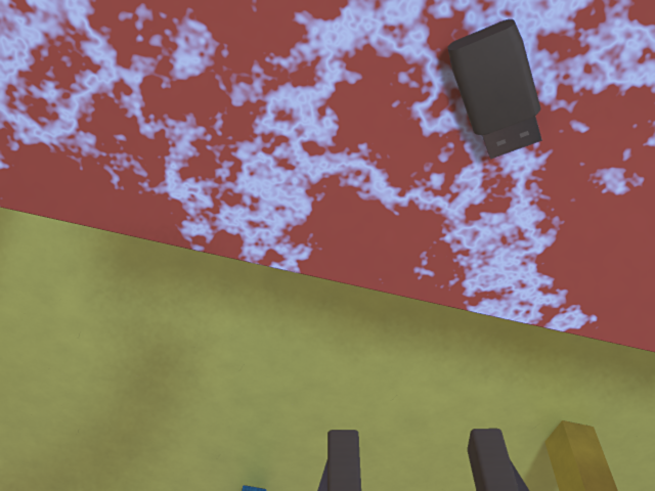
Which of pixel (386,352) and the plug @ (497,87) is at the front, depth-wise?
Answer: The plug @ (497,87).
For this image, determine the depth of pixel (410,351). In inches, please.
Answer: 51.5 inches.
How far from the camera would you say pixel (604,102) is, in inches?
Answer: 7.1 inches.
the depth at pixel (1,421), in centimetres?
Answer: 151.5 centimetres.
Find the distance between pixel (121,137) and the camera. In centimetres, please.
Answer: 19.2 centimetres.
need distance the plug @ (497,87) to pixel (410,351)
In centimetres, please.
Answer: 117.9 centimetres.
